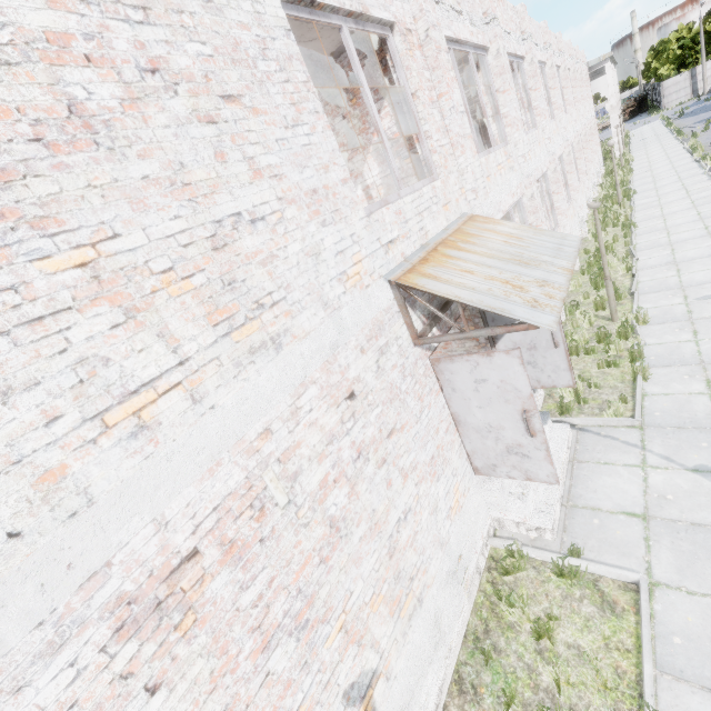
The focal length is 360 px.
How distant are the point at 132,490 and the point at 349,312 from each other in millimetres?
2404

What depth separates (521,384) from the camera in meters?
4.36

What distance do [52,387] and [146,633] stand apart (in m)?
1.52

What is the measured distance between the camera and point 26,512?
1751 mm

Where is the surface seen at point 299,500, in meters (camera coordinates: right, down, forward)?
(-0.47, 1.22, 3.00)

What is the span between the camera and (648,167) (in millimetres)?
24656

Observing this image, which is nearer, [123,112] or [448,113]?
[123,112]

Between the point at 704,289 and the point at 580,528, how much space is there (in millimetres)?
8359

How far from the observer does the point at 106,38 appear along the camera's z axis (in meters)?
2.24

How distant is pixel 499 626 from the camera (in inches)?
188

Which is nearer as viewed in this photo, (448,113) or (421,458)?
(421,458)

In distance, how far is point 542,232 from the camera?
5719mm

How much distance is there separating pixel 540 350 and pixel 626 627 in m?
3.98

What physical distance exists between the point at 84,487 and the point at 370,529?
2.58 metres

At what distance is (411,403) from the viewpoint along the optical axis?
4.45m

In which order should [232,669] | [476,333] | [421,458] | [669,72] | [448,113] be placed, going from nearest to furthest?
[232,669] < [476,333] < [421,458] < [448,113] < [669,72]

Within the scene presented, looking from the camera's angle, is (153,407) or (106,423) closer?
(106,423)

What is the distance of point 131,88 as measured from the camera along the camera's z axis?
2322 millimetres

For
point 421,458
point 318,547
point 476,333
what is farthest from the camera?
point 421,458

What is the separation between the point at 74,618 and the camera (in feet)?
6.06

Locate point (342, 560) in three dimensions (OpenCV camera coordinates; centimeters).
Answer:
(-12, 191, 330)

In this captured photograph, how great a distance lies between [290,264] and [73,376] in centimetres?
182

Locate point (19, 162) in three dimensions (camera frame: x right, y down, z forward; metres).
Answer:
(-1.76, -1.01, 1.86)
